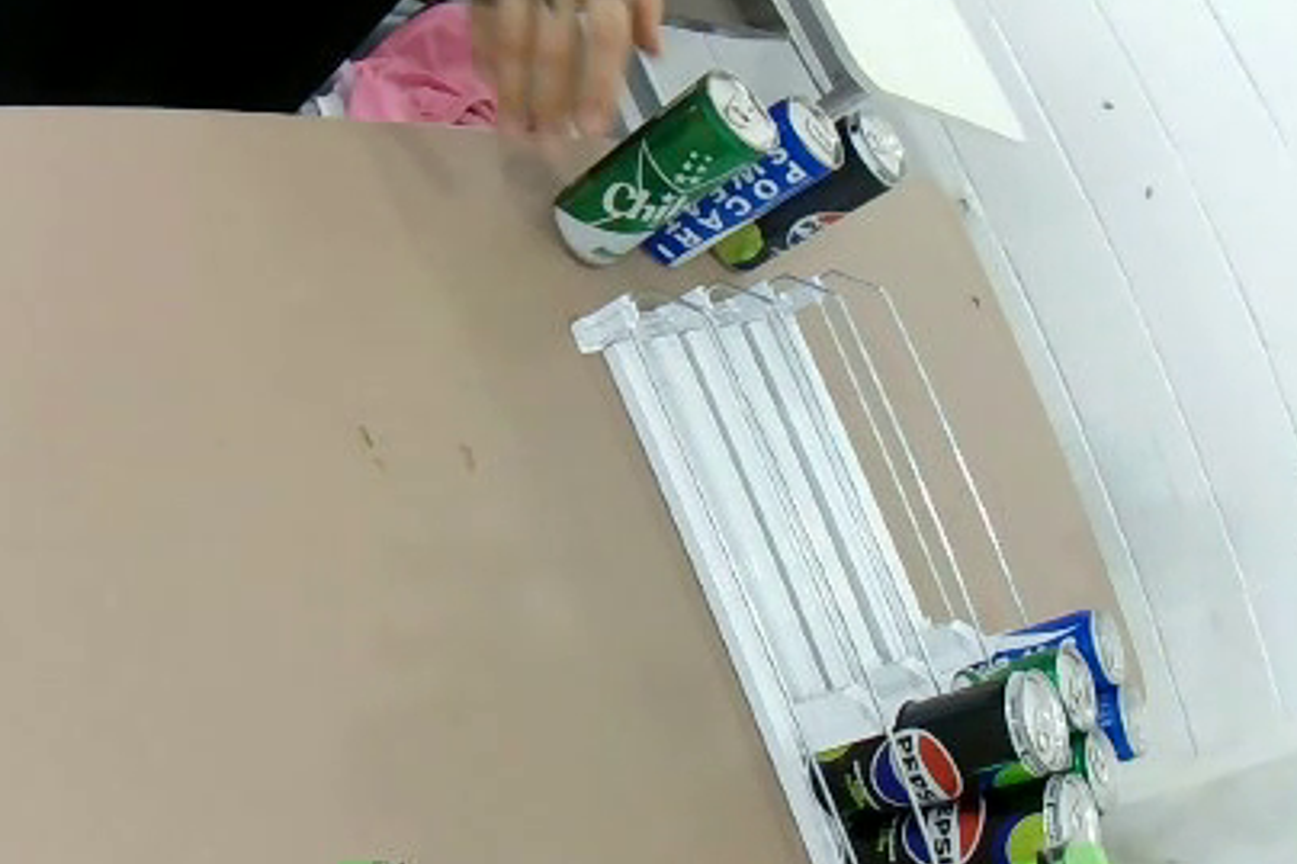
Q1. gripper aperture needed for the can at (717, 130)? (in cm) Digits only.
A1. 4.5

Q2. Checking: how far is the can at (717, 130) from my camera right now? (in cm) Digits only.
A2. 56.2

